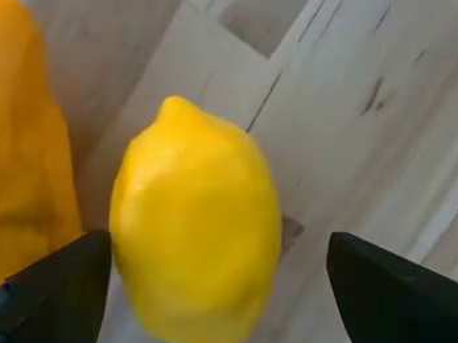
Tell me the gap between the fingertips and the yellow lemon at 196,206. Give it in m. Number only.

0.018

